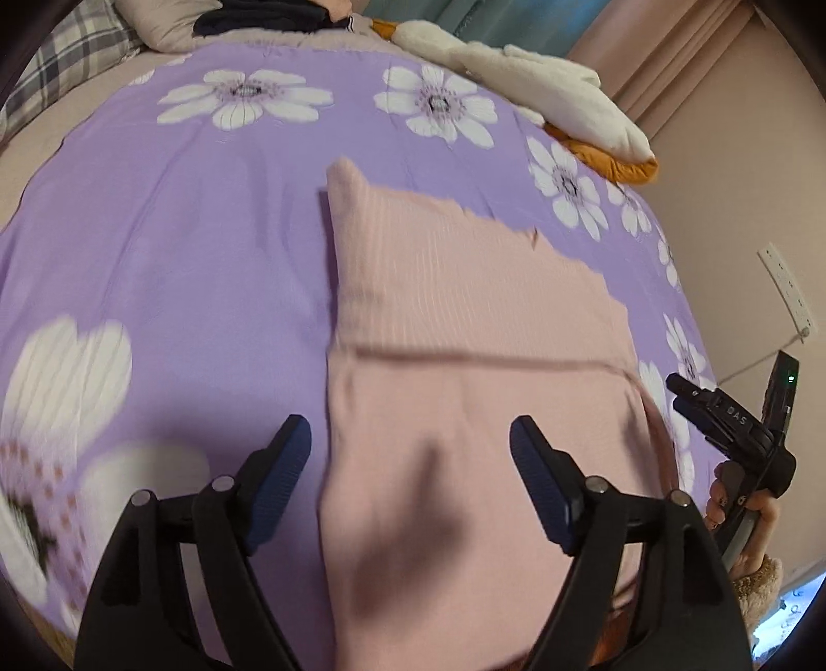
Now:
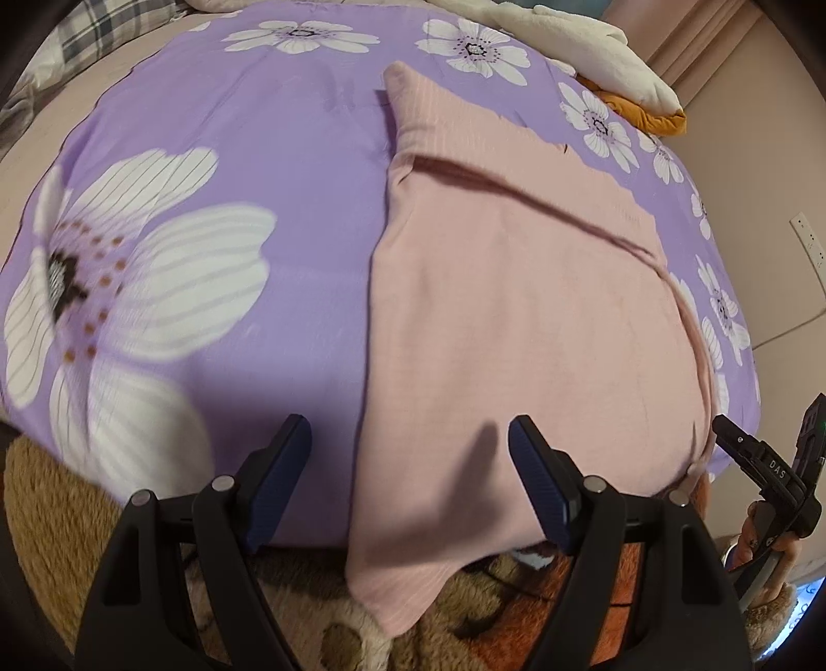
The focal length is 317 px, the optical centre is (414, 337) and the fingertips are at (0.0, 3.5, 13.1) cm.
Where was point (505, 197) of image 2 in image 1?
[466, 363]
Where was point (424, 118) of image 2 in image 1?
[371, 279]
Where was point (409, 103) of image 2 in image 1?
[352, 246]
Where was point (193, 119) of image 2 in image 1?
[107, 257]
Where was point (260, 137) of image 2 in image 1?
[176, 307]
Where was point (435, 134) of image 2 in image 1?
[383, 309]
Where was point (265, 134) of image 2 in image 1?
[182, 301]
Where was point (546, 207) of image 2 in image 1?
[513, 361]
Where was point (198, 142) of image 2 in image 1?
[108, 312]
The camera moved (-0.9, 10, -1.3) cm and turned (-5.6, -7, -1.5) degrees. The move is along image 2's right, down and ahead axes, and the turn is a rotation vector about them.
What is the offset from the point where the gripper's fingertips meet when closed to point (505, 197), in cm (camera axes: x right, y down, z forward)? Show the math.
Same point in image 1: (466, 363)
Lens distortion: too large to triangulate
Estimated depth ≈ 21.0 cm
Right of the camera ≈ 6.7 cm
Down from the camera ≈ -10.3 cm
Offset = (right, down, depth) − fingertips = (6.7, -10.3, 21.0) − (0.0, 3.5, 13.1) = (6.7, -13.8, 7.9) cm
Is that point where the fingertips would close? no
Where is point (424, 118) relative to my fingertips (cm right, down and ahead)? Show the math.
Same point in image 1: (371, 279)
Lens distortion: too large to triangulate
Estimated depth ≈ 18.0 cm
Right of the camera ≈ 0.7 cm
Down from the camera ≈ -15.0 cm
Offset = (right, down, depth) − fingertips = (0.7, -15.0, 18.0) − (0.0, 3.5, 13.1) = (0.7, -18.5, 4.9) cm
Is that point where the fingertips would close? no
